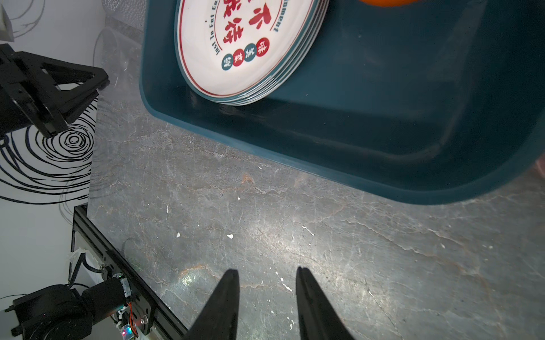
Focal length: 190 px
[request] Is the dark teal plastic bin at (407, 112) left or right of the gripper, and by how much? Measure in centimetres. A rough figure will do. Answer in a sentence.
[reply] Centering the tool tip on the dark teal plastic bin calls for a sideways translation of 12 centimeters right.
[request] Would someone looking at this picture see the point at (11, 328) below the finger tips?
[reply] Yes.
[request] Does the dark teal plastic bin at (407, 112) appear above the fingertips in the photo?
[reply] Yes.
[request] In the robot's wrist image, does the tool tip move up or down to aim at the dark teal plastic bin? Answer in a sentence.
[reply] Aiming the end effector at the dark teal plastic bin requires, in the camera image, a move up.
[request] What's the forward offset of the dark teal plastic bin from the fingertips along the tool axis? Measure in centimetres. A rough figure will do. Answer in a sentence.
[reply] The approach-axis offset between the TCP and the dark teal plastic bin is 10 centimeters.
